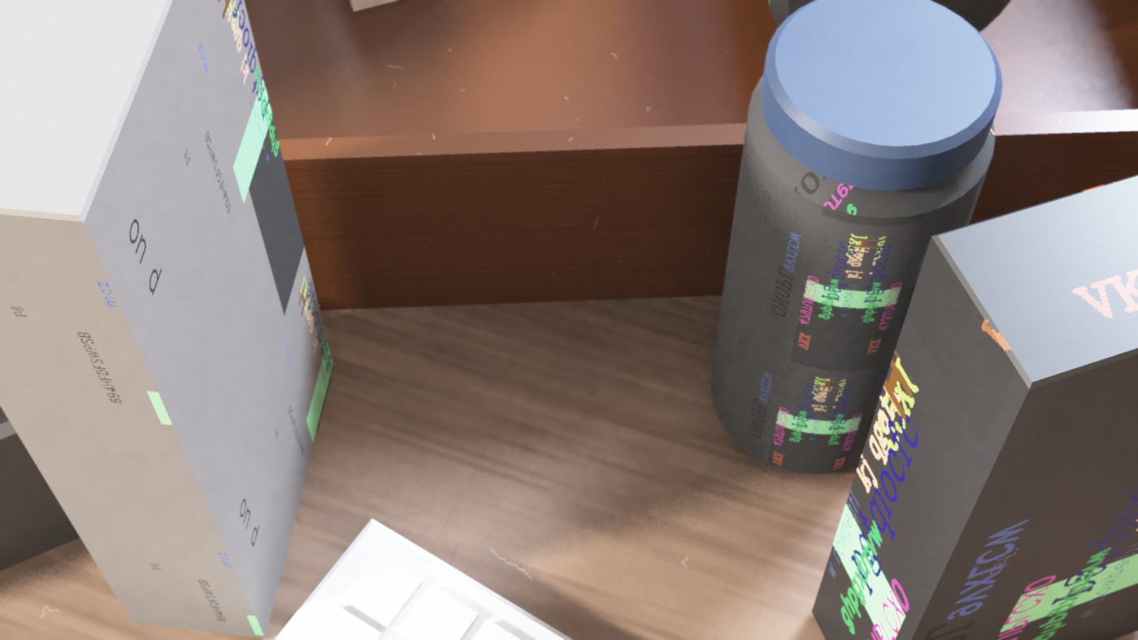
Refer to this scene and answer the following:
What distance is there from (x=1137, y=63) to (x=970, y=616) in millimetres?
280

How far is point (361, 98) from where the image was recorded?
0.537 metres

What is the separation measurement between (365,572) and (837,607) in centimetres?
13.1

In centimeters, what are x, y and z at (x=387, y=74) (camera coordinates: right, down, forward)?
(-6.7, -9.1, 54.4)

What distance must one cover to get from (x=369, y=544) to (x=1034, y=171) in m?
0.227

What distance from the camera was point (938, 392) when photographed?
297 millimetres

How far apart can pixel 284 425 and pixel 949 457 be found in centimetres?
19.7

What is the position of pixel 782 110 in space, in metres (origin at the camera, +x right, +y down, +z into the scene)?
(0.049, -0.048, 0.339)

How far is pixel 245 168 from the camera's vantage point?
357 mm

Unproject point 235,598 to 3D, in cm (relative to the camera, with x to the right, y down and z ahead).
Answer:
(-9.0, 7.5, 39.7)

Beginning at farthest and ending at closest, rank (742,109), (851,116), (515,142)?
(742,109), (515,142), (851,116)

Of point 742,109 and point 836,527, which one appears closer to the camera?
point 836,527

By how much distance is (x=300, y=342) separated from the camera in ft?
1.398

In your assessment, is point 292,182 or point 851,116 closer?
point 851,116

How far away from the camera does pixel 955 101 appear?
33.7 centimetres

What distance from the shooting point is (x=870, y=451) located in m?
0.342

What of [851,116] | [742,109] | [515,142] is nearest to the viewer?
[851,116]

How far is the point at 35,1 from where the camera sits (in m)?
0.297

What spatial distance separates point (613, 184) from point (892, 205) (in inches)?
4.58

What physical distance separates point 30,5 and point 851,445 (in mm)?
255

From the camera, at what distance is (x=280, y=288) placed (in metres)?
0.399

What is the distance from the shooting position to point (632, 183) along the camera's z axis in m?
0.440
